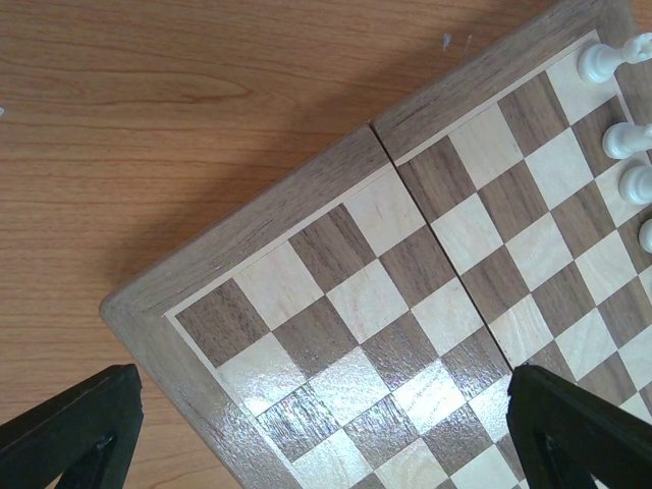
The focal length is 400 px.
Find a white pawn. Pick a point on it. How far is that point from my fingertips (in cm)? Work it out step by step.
Where the fingertips would meet: at (325, 390), depth ≈ 9.5 cm
White pawn: at (623, 140), depth ≈ 19.2 cm
Forward = object depth − fingertip depth = 19.2 − 9.5 = 9.7 cm
Right of the fingertips ≈ 14.7 cm
Down from the fingertips ≈ -8.6 cm
Distance = √(forward² + right² + down²) = √(9.7² + 14.7² + (-8.6)²) = 19.6 cm
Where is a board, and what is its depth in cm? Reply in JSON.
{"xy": [338, 335], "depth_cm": 18.7}
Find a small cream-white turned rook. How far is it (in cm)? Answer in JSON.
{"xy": [601, 60], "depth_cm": 19.0}
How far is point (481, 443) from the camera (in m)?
0.209
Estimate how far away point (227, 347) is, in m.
0.178
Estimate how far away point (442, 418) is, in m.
0.203
